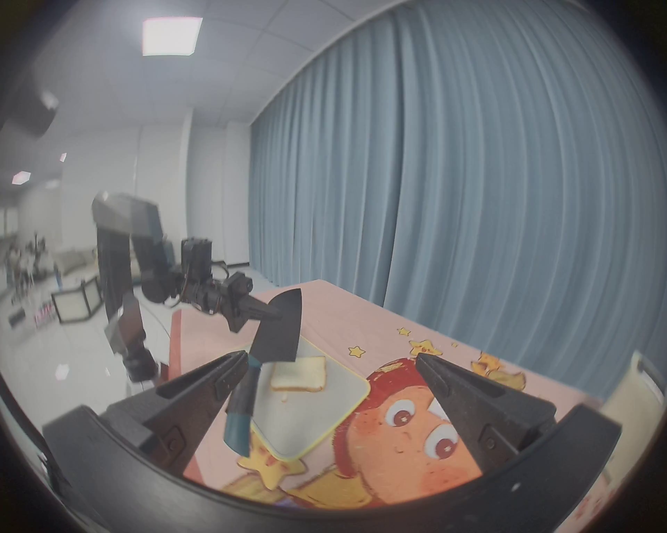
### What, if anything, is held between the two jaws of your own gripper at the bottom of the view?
Nothing that I can see

### Does the surface at x=221, y=192 fall at a range of less than 1 metre from the camera? Write 1 for yes and 0 for no.
0

### how much deeper in the frame is the surface at x=249, y=200 than the surface at x=361, y=172
1.84 metres.

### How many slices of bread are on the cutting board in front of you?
There is one slice of bread on the board.

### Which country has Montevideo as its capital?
Uruguay

### Can you tell me whether the bread at x=299, y=373 or the surface at x=316, y=185 is closer to the camera?
The bread at x=299, y=373.

### Find out if the knife at x=277, y=337 is farther than 0.2 metres from the camera
Write 1 for yes and 0 for no.
1

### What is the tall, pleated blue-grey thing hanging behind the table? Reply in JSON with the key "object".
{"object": "curtain"}

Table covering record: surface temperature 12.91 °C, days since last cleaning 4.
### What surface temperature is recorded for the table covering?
12.91 °C

